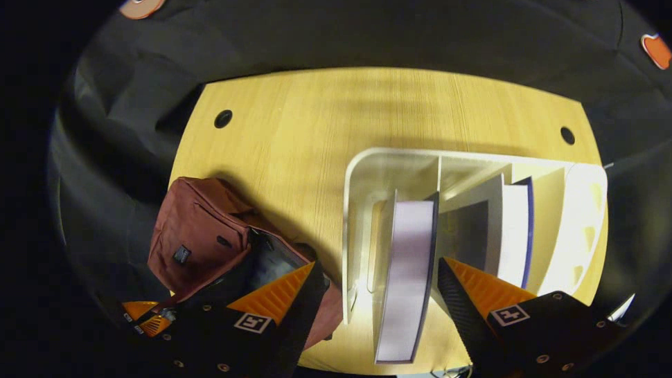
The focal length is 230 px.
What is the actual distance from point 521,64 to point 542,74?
0.257ft

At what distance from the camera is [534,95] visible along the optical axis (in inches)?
13.27

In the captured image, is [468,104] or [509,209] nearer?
[509,209]

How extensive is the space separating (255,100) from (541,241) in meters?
0.62

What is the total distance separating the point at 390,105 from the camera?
0.40m

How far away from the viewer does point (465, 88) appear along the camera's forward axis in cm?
37.6

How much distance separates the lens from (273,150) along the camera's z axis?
17.12 inches

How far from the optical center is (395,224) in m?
0.15

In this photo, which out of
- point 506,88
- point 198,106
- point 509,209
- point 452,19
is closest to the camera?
point 509,209

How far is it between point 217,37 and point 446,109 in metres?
0.48

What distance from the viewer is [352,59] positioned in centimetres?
38.7

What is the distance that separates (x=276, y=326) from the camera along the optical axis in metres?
0.08

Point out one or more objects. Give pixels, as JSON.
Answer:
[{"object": "bookshelf", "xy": [360, 196]}]

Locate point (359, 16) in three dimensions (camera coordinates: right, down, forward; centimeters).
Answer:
(2.1, -29.5, 24.0)

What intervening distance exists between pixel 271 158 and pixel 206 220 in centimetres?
19.1

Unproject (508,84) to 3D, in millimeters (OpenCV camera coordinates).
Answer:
(400, -280, 356)

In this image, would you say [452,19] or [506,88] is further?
[506,88]

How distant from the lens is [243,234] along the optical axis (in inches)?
12.27
